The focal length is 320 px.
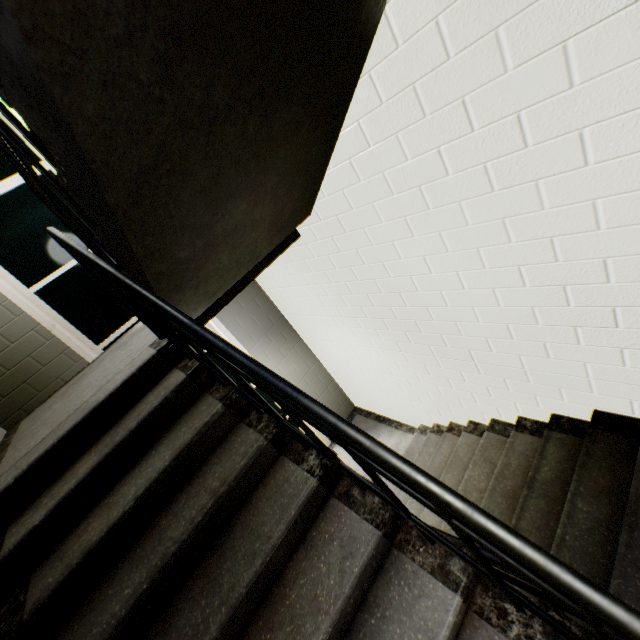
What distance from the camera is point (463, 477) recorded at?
3215mm

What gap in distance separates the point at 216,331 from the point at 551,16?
413cm

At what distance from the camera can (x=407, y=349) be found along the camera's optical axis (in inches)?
134

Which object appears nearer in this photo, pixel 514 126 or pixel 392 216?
pixel 514 126

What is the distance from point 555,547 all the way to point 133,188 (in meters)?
2.85

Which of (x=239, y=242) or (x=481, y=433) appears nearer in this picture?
(x=239, y=242)

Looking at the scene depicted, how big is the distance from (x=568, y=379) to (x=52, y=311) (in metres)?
4.79

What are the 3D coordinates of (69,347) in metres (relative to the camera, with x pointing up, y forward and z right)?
(-0.29, 3.35, -2.62)

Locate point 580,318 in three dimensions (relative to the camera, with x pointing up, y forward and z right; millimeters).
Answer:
(9, 1947, 1585)

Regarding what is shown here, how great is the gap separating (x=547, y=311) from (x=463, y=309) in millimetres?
557

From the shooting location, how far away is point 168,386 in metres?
2.05

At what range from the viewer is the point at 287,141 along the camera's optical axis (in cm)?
158

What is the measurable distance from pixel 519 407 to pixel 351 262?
2.03 meters

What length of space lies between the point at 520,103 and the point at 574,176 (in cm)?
42

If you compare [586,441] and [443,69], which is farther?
[586,441]

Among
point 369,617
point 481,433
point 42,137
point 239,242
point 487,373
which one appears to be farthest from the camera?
point 481,433

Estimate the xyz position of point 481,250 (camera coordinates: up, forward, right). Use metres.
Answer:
(0.44, 2.03, 1.03)

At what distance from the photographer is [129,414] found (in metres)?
2.06

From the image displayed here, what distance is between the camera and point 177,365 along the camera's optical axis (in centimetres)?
228

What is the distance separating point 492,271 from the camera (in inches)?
82.4

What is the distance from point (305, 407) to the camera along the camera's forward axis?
37.7 inches

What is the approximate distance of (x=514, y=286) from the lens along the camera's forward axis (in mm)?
2070

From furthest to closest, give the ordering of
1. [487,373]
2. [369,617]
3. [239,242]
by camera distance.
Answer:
[487,373], [239,242], [369,617]
